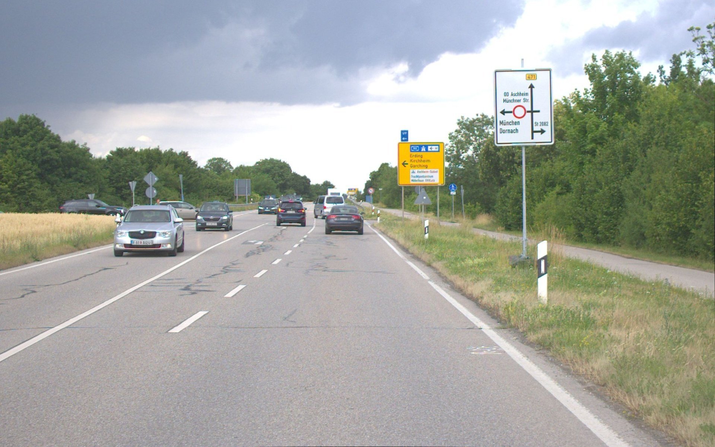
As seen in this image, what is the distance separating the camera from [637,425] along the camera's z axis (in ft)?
28.7

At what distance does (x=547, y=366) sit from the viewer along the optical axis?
11997 mm

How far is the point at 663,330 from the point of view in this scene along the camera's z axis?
1346 cm

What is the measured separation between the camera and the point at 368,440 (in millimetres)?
8187

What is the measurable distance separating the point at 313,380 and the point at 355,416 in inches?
71.6

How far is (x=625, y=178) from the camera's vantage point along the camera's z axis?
4671cm

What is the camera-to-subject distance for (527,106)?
26.9 m

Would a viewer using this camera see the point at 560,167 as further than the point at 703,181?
Yes

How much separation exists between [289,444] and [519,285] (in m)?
13.4

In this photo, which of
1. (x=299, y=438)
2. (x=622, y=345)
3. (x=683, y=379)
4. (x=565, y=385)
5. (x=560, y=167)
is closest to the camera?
(x=299, y=438)

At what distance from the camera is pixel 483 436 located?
27.4ft

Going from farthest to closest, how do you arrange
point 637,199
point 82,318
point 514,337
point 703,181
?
point 637,199 > point 703,181 > point 82,318 > point 514,337

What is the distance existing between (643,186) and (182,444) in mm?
37850

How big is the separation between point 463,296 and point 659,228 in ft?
69.5

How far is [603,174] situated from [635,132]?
262cm

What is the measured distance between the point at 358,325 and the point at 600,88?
44.3 meters

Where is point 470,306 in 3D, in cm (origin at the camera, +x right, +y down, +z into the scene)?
(174, 131, 1931)

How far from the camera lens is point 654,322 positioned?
14.9 meters

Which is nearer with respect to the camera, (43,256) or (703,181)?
(43,256)

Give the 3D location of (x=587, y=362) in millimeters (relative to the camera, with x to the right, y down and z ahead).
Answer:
(2144, 1312, 11766)

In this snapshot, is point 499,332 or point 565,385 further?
point 499,332

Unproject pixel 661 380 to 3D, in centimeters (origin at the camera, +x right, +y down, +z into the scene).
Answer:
(241, 126, 1006)

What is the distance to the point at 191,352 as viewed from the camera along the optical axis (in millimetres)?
12814
